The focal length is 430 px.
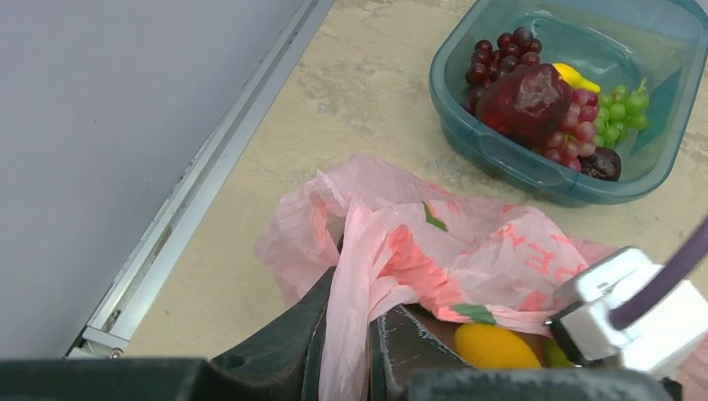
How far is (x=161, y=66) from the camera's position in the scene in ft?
1.352

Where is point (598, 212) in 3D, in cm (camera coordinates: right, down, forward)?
(26.4, 1.3, 44.9)

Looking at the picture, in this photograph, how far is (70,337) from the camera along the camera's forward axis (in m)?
0.394

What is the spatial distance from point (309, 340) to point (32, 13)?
31.6 centimetres

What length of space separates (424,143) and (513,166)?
0.392ft

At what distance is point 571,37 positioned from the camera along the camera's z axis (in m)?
0.584

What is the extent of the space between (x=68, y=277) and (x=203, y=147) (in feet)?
0.610

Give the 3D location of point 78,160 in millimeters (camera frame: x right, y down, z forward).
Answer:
(-219, -31, 355)

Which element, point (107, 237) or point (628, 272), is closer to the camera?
point (628, 272)

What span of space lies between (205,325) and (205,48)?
28.3cm

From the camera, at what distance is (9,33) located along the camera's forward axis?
27.7cm

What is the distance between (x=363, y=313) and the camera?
110 millimetres

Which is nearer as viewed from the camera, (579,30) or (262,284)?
(262,284)

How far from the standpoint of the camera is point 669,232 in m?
0.441

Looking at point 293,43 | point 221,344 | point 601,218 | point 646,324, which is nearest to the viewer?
point 646,324

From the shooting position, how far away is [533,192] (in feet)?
1.460

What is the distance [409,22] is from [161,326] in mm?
471

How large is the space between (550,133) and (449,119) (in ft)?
0.311

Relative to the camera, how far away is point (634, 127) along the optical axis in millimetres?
465

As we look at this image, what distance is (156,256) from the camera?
16.68 inches

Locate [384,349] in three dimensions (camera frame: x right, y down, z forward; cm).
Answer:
(0.6, 2.8, 8.1)

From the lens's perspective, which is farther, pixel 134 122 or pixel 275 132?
pixel 275 132

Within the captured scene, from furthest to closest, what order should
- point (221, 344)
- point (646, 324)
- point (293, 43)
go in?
point (293, 43) → point (221, 344) → point (646, 324)
